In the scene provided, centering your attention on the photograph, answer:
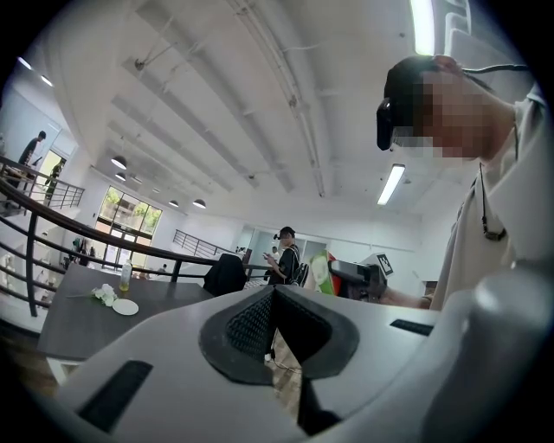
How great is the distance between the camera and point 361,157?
2153mm

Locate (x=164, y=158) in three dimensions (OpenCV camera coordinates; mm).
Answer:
(-4330, -2436, 3961)

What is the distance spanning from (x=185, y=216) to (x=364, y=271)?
8.707 metres

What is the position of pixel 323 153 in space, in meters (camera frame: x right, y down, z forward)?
(0.944, -1.289, 2.266)

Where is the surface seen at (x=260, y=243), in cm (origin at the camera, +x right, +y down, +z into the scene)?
(-60.8, 106.7, 594.4)

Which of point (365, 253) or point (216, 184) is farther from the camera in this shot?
point (216, 184)

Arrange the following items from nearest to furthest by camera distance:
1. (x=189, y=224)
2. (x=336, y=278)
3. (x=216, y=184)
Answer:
(x=336, y=278), (x=216, y=184), (x=189, y=224)

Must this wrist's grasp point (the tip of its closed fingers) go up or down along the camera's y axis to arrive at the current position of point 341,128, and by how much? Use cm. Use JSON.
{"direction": "up", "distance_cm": 160.4}

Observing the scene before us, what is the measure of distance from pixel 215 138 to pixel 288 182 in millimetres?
2513

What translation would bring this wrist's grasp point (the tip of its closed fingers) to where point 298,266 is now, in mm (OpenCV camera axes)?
(290, 524, 1444)

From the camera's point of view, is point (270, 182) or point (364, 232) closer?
point (364, 232)

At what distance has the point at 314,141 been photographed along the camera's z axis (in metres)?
2.022

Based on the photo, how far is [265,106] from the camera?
6.272ft

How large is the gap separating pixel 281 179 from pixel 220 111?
238.6 centimetres

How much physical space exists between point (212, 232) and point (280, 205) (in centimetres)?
336.8

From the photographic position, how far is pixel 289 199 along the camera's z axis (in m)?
4.410

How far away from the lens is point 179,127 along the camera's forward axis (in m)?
2.670

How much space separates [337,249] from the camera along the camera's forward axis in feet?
10.756

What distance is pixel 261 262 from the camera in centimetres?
559.4

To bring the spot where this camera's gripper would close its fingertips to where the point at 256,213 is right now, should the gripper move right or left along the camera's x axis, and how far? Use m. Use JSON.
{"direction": "left", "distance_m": 0.665}

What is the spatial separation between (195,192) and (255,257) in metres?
4.586

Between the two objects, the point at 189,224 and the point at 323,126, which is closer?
the point at 323,126

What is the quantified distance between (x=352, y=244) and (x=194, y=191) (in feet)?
23.661

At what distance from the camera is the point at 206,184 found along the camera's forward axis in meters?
5.426

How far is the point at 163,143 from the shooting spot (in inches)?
119.09

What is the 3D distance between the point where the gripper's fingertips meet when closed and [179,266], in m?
1.498

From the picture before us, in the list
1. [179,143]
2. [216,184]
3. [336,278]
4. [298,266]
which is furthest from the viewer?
[216,184]
